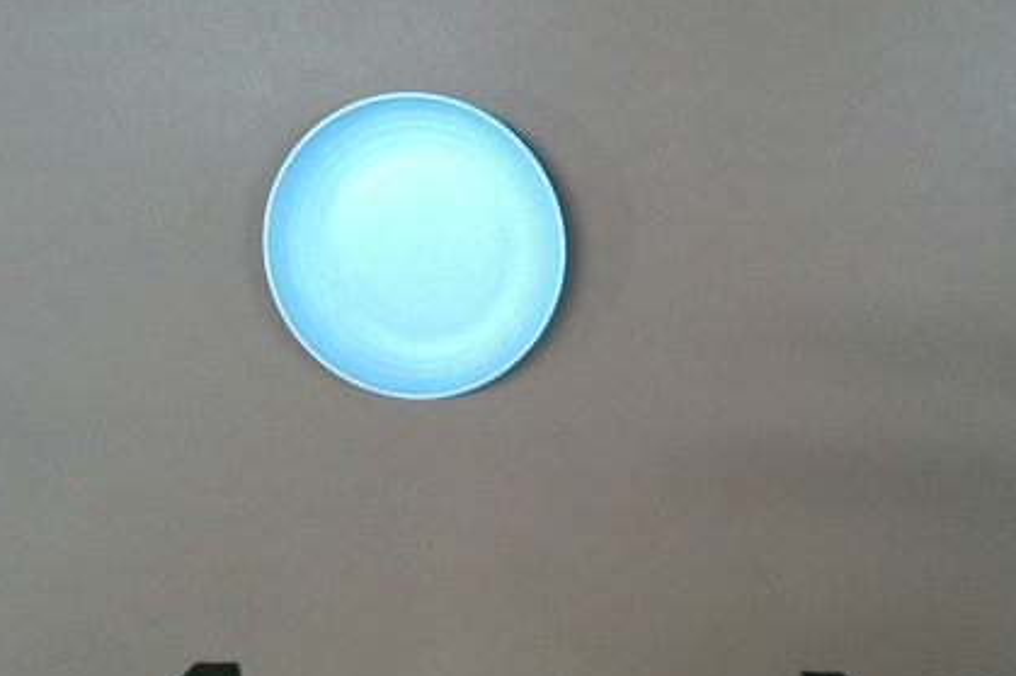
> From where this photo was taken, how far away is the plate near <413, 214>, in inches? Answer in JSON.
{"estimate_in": 24.6}
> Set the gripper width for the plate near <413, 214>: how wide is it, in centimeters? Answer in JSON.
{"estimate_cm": 19.7}
